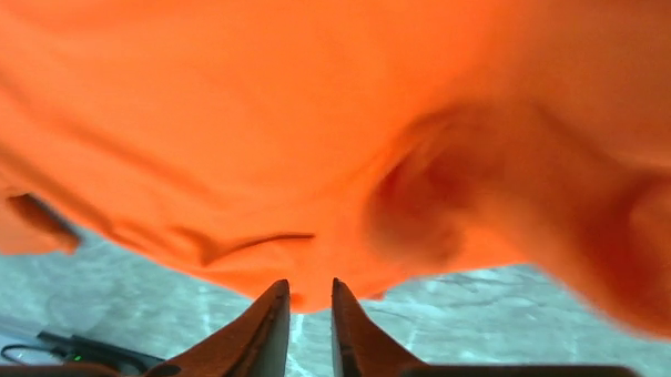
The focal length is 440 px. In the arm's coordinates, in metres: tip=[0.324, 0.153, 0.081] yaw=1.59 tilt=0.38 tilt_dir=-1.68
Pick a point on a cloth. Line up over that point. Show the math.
Cloth: pixel (376, 129)
Spot straight below the gripper: (363, 187)
Gap right in the image ≈ 0.001 m
Gap up in the image ≈ 0.023 m
Image right, in the arm's axes = (cos(yaw), sin(yaw)) = (cos(1.59), sin(1.59)) = (-0.019, 1.000)
Image up, in the arm's axes = (-sin(yaw), cos(yaw)) = (-1.000, -0.019)
Move = gap right × image right + gap up × image up = 0.001 × (-0.019, 1.000) + 0.023 × (-1.000, -0.019) = (-0.023, 0.001) m
Target = tip + move = (0.324, 0.153) + (-0.023, 0.001) = (0.301, 0.154) m
Length of the move = √((-0.023)² + 0.001²) = 0.023 m
Lined up already (within 0.02 m)? 0.023 ≥ 0.02, so no
